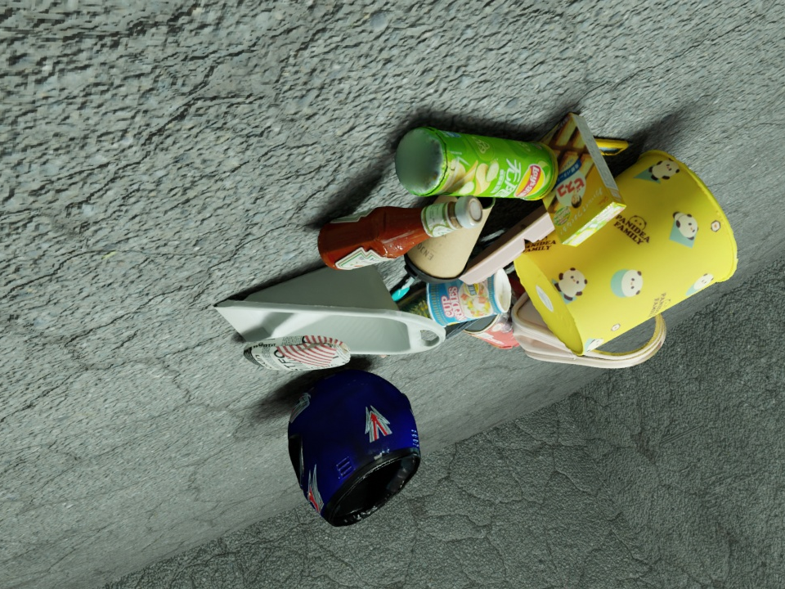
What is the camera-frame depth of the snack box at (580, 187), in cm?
91.3
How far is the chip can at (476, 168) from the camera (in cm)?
84.3
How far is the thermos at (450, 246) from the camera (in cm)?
95.8
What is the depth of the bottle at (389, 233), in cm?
82.7
